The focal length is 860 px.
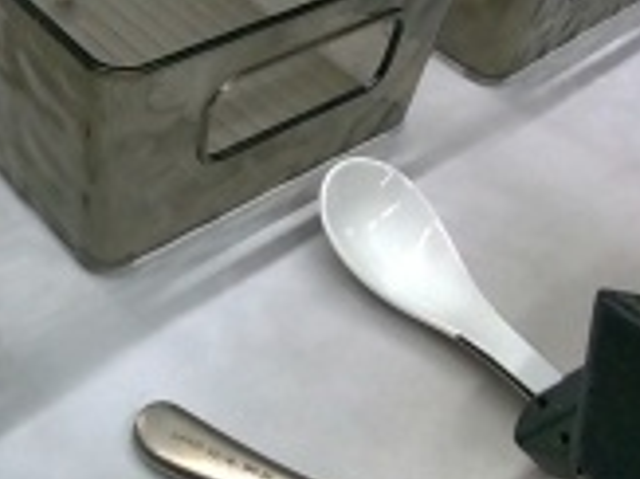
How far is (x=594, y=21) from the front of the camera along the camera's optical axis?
1.394 feet

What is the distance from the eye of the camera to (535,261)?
30.7 cm

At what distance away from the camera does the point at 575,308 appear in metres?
0.295

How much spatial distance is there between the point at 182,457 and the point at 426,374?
0.268 feet

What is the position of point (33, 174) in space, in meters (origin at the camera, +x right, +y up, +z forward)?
(-0.088, 0.020, 0.253)

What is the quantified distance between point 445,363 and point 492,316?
21 mm

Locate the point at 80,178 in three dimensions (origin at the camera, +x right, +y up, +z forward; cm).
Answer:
(-6.7, 1.7, 23.3)

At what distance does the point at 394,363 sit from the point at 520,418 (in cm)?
4.2

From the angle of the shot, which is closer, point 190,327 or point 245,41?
point 245,41

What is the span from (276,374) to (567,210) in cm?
14.1

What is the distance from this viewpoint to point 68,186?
0.240 m

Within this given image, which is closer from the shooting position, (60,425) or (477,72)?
(60,425)

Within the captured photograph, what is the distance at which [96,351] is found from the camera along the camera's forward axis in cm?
23.8

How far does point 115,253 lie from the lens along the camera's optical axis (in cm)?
25.2

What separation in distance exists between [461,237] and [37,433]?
16.1 centimetres

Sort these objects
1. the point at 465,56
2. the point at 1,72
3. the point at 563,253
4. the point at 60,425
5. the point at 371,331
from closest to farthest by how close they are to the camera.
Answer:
the point at 60,425 → the point at 1,72 → the point at 371,331 → the point at 563,253 → the point at 465,56

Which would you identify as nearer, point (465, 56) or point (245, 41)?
point (245, 41)

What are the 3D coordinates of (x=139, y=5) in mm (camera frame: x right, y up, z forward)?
(-77, 99, 358)

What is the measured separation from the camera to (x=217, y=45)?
22.1cm

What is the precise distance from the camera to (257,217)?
289 millimetres

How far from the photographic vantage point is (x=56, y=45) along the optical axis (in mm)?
210

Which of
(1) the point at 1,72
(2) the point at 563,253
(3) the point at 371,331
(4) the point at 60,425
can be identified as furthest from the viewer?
(2) the point at 563,253

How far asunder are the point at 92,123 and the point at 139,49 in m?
0.132
